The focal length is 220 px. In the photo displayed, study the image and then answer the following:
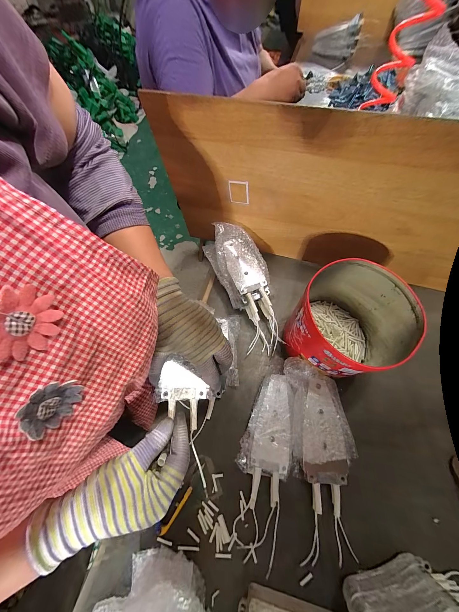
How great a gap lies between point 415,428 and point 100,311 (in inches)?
18.69

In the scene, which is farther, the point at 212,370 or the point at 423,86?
the point at 423,86

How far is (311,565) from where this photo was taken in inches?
11.63

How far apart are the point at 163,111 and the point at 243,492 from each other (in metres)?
0.56

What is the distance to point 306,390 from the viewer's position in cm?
34.6

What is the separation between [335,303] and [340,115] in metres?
0.29

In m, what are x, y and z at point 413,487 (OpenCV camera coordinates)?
(0.272, 0.269, 0.324)

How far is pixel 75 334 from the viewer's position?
14.5cm

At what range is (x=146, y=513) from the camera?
208 millimetres

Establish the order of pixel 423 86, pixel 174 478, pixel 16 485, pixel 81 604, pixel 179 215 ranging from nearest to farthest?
pixel 16 485 < pixel 174 478 < pixel 81 604 < pixel 423 86 < pixel 179 215

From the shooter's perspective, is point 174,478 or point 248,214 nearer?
point 174,478

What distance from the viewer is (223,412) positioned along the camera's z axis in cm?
38.3

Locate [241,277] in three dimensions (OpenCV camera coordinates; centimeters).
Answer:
(2.3, -5.5, 42.6)

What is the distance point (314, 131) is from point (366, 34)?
105.1 cm

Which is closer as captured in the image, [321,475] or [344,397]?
[321,475]

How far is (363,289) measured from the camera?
368 millimetres

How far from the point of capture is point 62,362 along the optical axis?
0.14 meters

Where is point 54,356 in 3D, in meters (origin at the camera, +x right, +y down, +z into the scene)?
(-0.109, 0.031, 0.136)

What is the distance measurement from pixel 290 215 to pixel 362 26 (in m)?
1.02

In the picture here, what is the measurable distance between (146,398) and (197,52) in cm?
78.6

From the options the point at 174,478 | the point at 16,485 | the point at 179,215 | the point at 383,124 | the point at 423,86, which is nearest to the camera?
the point at 16,485

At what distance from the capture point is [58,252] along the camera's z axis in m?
0.13

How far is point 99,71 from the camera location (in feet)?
6.18
